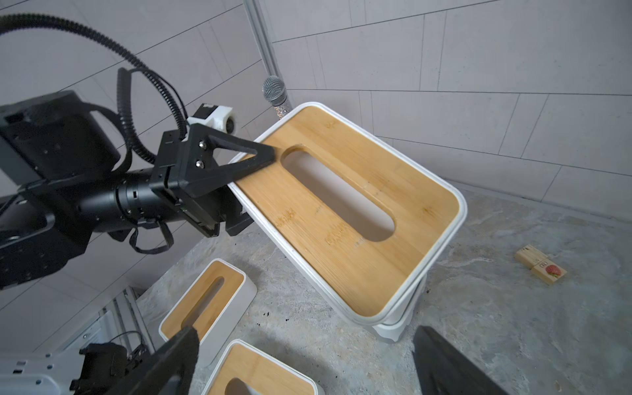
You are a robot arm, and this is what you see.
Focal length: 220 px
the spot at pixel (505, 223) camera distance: 18 in.
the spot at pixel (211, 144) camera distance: 9 in.
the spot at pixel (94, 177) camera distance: 8 in.
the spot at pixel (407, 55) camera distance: 18 in.
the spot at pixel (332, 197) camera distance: 8 in.
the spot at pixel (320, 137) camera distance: 9 in.
